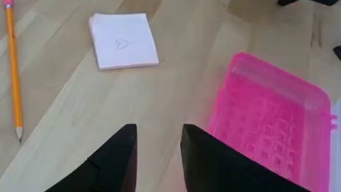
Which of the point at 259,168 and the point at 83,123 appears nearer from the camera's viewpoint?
the point at 259,168

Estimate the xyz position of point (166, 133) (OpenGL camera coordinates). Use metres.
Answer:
(-0.005, -0.041, -0.332)

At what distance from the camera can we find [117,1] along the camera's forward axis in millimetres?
406

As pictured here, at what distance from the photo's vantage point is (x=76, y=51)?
0.344 m

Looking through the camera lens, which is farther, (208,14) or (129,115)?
(208,14)

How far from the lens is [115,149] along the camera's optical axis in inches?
3.23

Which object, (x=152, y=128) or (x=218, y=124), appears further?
(x=218, y=124)

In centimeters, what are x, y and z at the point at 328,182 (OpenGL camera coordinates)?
(16.6, -9.1, -33.7)

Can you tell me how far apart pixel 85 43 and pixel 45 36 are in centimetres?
4.8

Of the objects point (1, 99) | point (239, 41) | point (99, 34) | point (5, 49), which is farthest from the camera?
point (239, 41)

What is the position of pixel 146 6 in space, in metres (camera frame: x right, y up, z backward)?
(-0.035, 0.128, -0.420)

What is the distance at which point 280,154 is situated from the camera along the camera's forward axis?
36.6cm

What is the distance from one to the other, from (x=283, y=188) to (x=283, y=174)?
31.3 centimetres

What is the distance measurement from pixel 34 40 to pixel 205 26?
0.237 m

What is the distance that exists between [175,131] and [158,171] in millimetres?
51

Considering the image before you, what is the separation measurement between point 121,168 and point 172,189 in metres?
0.245

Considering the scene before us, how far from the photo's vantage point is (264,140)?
1.205 feet

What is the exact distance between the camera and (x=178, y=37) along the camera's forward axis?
0.409 meters

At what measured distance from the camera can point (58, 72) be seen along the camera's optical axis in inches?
12.72

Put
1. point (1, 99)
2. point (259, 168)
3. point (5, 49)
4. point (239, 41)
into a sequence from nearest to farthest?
point (259, 168) < point (1, 99) < point (5, 49) < point (239, 41)

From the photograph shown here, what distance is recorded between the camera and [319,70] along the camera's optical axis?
1.540ft

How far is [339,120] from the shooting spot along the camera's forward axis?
0.376 m

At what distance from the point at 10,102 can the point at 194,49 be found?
0.241 metres
